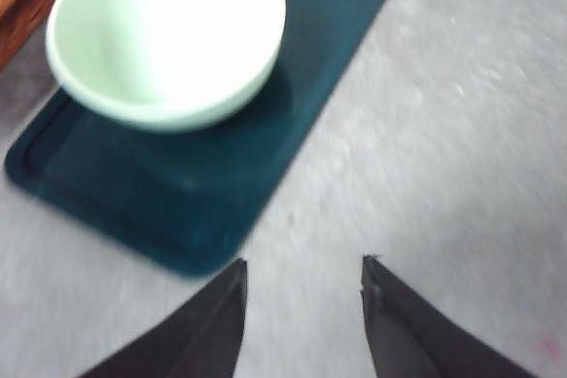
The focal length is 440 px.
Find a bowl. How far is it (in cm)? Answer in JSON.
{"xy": [165, 29], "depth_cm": 28.6}
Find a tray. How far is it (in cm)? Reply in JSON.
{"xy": [181, 198], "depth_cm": 27.1}
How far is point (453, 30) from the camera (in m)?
0.316
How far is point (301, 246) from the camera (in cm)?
26.3
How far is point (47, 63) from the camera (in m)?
0.316
